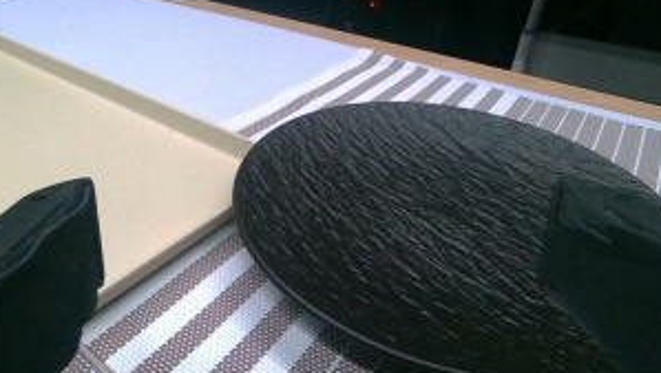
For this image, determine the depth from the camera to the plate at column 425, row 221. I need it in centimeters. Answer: ~25 cm
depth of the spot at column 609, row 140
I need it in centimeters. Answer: ~36 cm
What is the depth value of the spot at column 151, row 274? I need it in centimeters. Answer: ~21 cm
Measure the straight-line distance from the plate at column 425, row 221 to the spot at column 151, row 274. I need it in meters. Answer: ~0.13 m
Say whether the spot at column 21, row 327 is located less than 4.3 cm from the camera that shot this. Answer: nope
